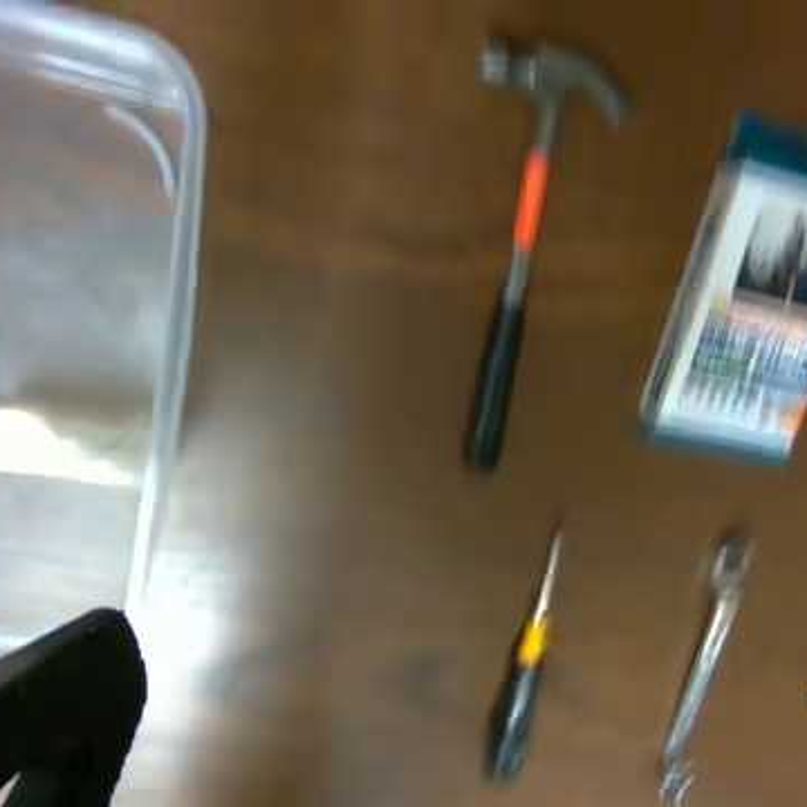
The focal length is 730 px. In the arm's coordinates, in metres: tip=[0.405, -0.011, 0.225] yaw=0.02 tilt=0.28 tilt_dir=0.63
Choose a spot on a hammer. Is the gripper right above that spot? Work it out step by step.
Hammer: pixel (518, 267)
Going straight down, the gripper lands at: (346, 340)
Error right in the image ≈ 0.075 m
Error up in the image ≈ 0.031 m
Image right, in the arm's axes = (cos(yaw), sin(yaw)) = (cos(0.02), sin(0.02)) = (1.000, 0.020)
Image up, in the arm's axes = (-sin(yaw), cos(yaw)) = (-0.020, 1.000)
Move = error right · image right + error up · image up = 0.075 · (1.000, 0.020) + 0.031 · (-0.020, 1.000) = (0.074, 0.033) m
Goal = tip + move = (0.405, -0.011) + (0.074, 0.033) = (0.479, 0.022) m
Length of the move = √(0.074² + 0.033²) = 0.081 m
Lined up (within 0.02 m)? 0.081 ≥ 0.02, so no
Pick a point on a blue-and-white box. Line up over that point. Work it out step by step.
Blue-and-white box: pixel (763, 292)
Going straight down, the gripper lands at: (346, 340)
Error right in the image ≈ 0.183 m
Error up in the image ≈ 0.019 m
Image right, in the arm's axes = (cos(yaw), sin(yaw)) = (cos(0.02), sin(0.02)) = (1.000, 0.020)
Image up, in the arm's axes = (-sin(yaw), cos(yaw)) = (-0.020, 1.000)
Move = error right · image right + error up · image up = 0.183 · (1.000, 0.020) + 0.019 · (-0.020, 1.000) = (0.183, 0.023) m
Goal = tip + move = (0.405, -0.011) + (0.183, 0.023) = (0.588, 0.012) m
Length of the move = √(0.183² + 0.023²) = 0.184 m
Lined up before the move (within 0.02 m)? 0.184 ≥ 0.02, so no
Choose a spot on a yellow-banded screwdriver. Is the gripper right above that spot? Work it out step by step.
Yellow-banded screwdriver: pixel (525, 660)
Going straight down, the gripper lands at: (346, 340)
Error right in the image ≈ 0.083 m
Error up in the image ≈ -0.168 m
Image right, in the arm's axes = (cos(yaw), sin(yaw)) = (cos(0.02), sin(0.02)) = (1.000, 0.020)
Image up, in the arm's axes = (-sin(yaw), cos(yaw)) = (-0.020, 1.000)
Move = error right · image right + error up · image up = 0.083 · (1.000, 0.020) + (-0.168) · (-0.020, 1.000) = (0.086, -0.166) m
Goal = tip + move = (0.405, -0.011) + (0.086, -0.166) = (0.491, -0.177) m
Length of the move = √(0.086² + (-0.166)²) = 0.187 m
Lined up (within 0.02 m)? 0.187 ≥ 0.02, so no
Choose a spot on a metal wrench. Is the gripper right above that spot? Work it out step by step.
Metal wrench: pixel (705, 660)
Going straight down, the gripper lands at: (346, 340)
Error right in the image ≈ 0.188 m
Error up in the image ≈ -0.187 m
Image right, in the arm's axes = (cos(yaw), sin(yaw)) = (cos(0.02), sin(0.02)) = (1.000, 0.020)
Image up, in the arm's axes = (-sin(yaw), cos(yaw)) = (-0.020, 1.000)
Move = error right · image right + error up · image up = 0.188 · (1.000, 0.020) + (-0.187) · (-0.020, 1.000) = (0.192, -0.183) m
Goal = tip + move = (0.405, -0.011) + (0.192, -0.183) = (0.597, -0.194) m
Length of the move = √(0.192² + (-0.183)²) = 0.265 m
Lined up (within 0.02 m)? 0.265 ≥ 0.02, so no
